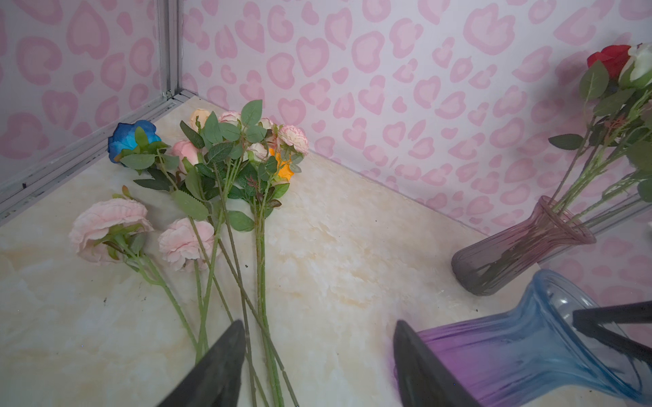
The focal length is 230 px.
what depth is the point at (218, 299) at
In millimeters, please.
297mm
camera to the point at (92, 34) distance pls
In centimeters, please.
36.3cm
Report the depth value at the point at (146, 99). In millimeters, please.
526mm
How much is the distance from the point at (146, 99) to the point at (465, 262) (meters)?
0.799m
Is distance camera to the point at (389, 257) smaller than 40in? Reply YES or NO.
YES
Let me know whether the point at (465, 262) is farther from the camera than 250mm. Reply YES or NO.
YES
